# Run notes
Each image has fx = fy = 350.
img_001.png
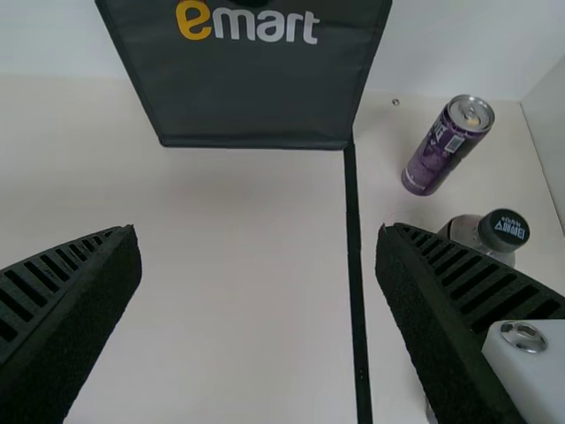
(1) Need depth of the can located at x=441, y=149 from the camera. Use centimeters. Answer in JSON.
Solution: {"estimate_cm": 42.4}
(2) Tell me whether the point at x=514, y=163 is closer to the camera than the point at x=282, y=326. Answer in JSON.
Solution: {"estimate": false}
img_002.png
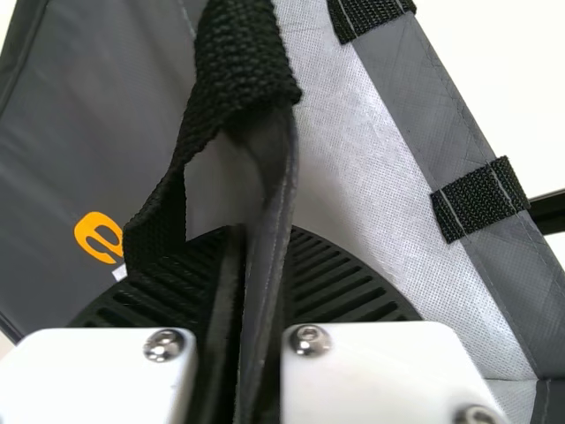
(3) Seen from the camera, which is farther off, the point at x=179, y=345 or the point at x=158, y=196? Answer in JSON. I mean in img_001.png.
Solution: {"estimate": "point at x=158, y=196"}
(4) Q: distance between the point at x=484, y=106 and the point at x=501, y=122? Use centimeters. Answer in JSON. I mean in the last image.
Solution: {"estimate_cm": 2.7}
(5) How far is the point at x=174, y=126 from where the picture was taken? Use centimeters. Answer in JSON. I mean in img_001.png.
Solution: {"estimate_cm": 50.8}
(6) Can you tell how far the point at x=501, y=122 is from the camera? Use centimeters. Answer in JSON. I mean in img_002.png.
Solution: {"estimate_cm": 38.4}
